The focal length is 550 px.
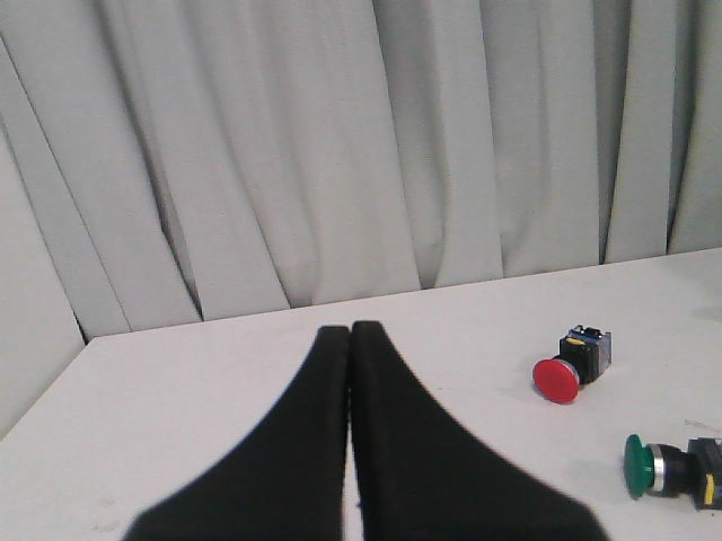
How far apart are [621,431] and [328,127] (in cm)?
41.9

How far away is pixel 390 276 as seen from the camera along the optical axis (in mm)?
716

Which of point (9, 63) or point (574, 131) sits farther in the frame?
point (574, 131)

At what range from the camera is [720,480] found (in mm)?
346

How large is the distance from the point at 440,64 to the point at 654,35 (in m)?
0.238

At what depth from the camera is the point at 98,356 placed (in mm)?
694

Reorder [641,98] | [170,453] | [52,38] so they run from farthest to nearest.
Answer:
[641,98]
[52,38]
[170,453]

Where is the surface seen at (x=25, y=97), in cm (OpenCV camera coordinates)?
(-35.8, -15.8, 59.3)

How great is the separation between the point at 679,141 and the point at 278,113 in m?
0.484

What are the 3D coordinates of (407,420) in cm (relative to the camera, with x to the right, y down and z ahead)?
(0.7, 2.6, 8.2)

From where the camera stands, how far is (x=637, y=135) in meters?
0.652

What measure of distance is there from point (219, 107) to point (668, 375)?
0.528 meters

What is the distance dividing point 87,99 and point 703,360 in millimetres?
673

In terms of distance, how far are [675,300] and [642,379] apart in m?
0.165

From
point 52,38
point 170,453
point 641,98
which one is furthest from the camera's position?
point 641,98

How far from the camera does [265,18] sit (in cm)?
58.7

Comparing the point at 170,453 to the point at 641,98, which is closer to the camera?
the point at 170,453

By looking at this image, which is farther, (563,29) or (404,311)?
(404,311)

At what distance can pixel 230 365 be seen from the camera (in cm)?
62.7

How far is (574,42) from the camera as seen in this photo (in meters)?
0.611

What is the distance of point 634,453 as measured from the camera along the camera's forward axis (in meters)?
0.380

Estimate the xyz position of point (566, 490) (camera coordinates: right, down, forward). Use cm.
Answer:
(14.7, 17.6, 40.0)

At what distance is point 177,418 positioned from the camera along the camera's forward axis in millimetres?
546
